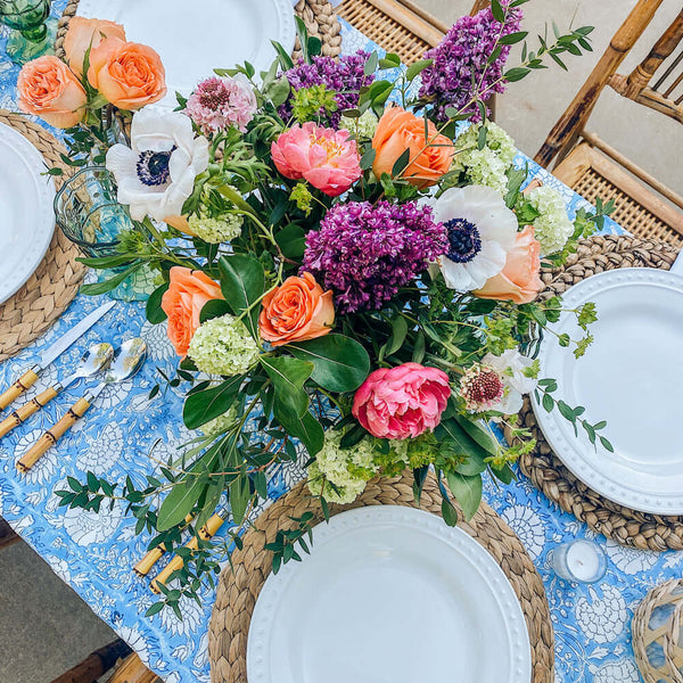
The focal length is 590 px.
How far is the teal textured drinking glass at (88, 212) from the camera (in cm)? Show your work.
Edges: (72, 175), (110, 254)
Actual size parallel to the image plane ≈ 12.0 cm
Size in the image = √((110 - 72)² + (254 - 175)²) = 88 px
Distance = focal length · actual size / size in the image = 590 · 12.0 / 88 = 80.5 cm
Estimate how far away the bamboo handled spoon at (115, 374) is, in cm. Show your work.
Edges: (142, 340), (23, 472)
Actual size parallel to the image plane ≈ 25.4 cm
Size in the image = √((142 - 23)² + (472 - 340)²) = 178 px
Distance = focal length · actual size / size in the image = 590 · 25.4 / 178 = 84.2 cm
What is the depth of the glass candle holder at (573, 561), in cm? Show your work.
Edges: (547, 561), (607, 561)
Actual size parallel to the image plane ≈ 7.8 cm
Size in the image = 607 - 547 = 60 px
Distance = focal length · actual size / size in the image = 590 · 7.8 / 60 = 76.7 cm
